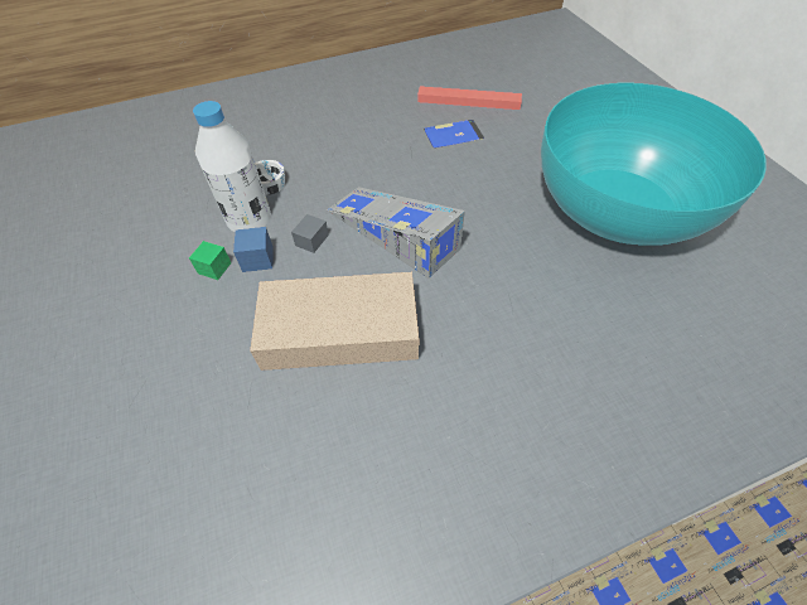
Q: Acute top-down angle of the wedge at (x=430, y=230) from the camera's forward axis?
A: About 47 deg
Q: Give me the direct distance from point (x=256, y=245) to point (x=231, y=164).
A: About 9.7 cm
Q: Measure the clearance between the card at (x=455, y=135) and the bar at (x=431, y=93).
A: About 4.0 cm
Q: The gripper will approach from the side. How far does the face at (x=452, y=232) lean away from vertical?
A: About 1 deg
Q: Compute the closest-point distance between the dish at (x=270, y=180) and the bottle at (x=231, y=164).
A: About 1.3 cm
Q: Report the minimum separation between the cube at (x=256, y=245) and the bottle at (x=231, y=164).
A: About 3.1 cm
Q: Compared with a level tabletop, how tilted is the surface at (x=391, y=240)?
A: About 90 deg
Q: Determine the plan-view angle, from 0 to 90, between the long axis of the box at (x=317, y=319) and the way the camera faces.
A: About 87 deg
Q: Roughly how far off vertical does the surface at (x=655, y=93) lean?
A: About 2 deg
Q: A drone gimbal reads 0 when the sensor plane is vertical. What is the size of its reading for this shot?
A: About 54 deg
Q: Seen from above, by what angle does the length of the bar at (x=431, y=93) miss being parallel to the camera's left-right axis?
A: About 9 deg
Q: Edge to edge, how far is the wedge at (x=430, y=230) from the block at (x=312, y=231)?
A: About 3.0 cm
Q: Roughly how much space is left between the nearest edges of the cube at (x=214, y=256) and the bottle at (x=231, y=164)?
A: About 4.9 cm
